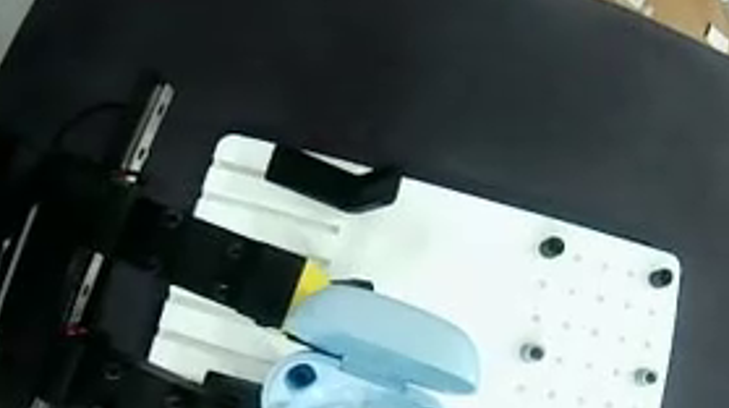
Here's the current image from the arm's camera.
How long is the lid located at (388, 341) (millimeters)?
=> 45 mm.
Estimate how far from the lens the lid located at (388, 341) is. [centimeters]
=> I'd say 12.1 cm.
